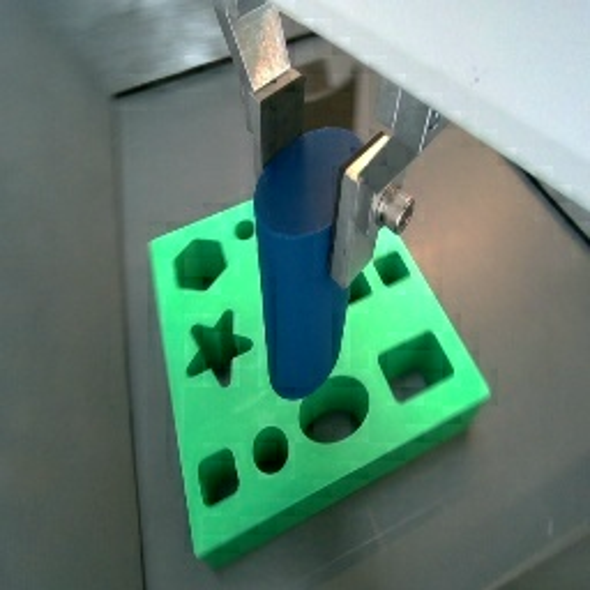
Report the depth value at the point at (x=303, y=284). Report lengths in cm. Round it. 14 cm
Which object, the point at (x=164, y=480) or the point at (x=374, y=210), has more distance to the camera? The point at (x=164, y=480)
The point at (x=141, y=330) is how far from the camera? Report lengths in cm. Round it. 38 cm
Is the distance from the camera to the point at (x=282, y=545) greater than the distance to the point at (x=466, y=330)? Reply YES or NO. NO
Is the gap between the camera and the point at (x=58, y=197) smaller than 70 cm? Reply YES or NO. YES
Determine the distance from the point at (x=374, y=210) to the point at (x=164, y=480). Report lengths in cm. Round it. 27 cm
